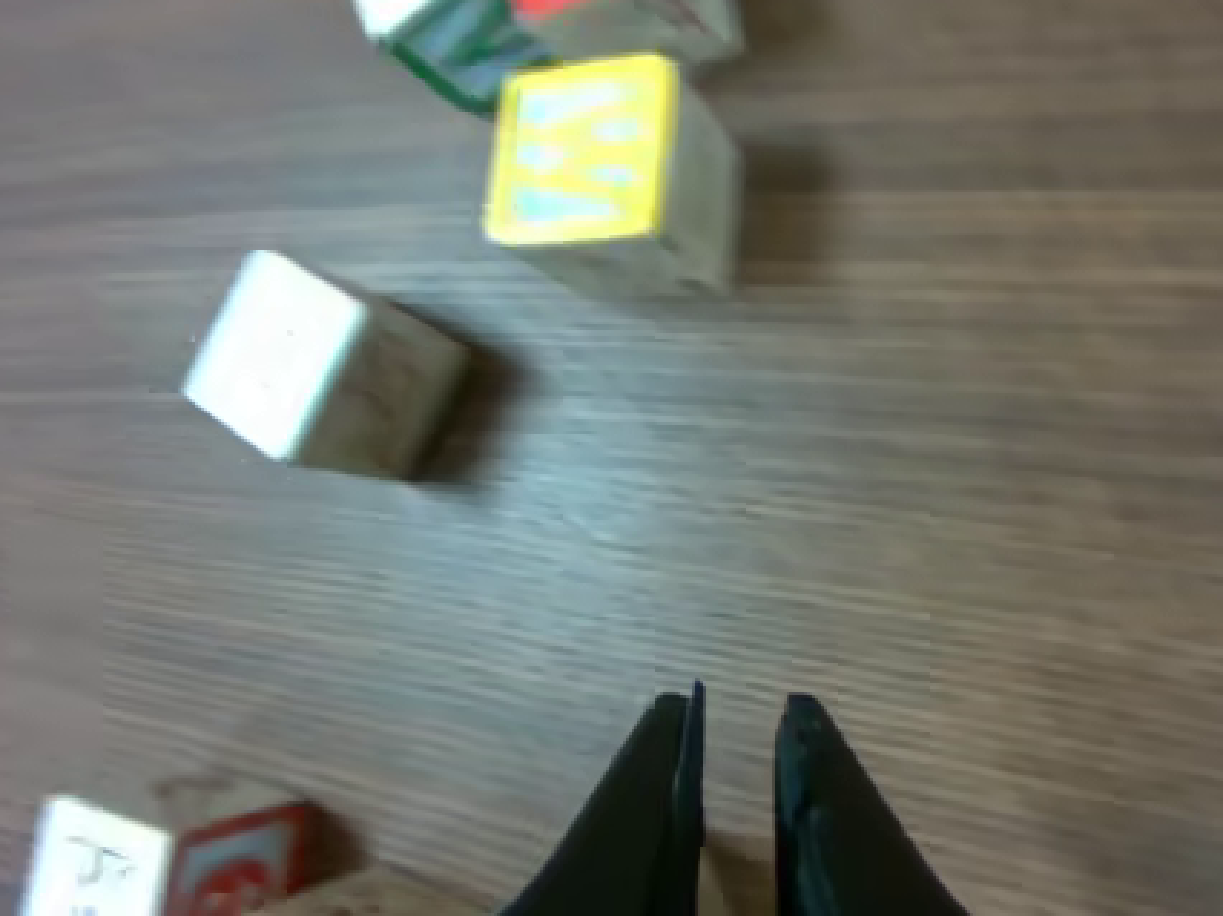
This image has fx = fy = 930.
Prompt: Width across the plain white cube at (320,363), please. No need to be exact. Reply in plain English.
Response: The plain white cube at (320,363): about 43 millimeters.

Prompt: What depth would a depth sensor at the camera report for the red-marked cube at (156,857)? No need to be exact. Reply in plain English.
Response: 150 millimeters from the camera.

